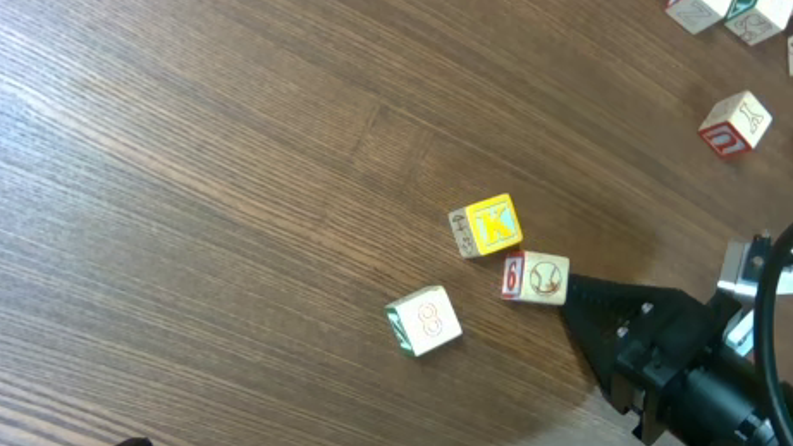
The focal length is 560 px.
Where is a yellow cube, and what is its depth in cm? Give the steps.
Position in the image: (487, 229)
Edges: (454, 237), (515, 217)
Span in the image = sqrt((515 - 454)**2 + (237 - 217)**2) = 64 px
Actual span ~ 3.8 cm
Distance from the camera = focal length * actual span / span in the image = 560 * 3.8 / 64 = 33.2 cm
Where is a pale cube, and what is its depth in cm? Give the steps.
Position in the image: (425, 324)
Edges: (412, 295), (435, 347)
Span in the image = sqrt((435 - 412)**2 + (347 - 295)**2) = 57 px
Actual span ~ 3.1 cm
Distance from the camera = focal length * actual span / span in the image = 560 * 3.1 / 57 = 30.5 cm
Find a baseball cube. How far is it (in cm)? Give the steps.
Position in the image: (535, 271)
Edges: (505, 274), (566, 281)
Span in the image = sqrt((566 - 505)**2 + (281 - 274)**2) = 61 px
Actual span ~ 3.7 cm
Distance from the camera = focal length * actual span / span in the image = 560 * 3.7 / 61 = 34.0 cm
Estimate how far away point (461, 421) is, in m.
0.34
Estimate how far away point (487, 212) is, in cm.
32.1
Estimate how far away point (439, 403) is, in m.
0.34
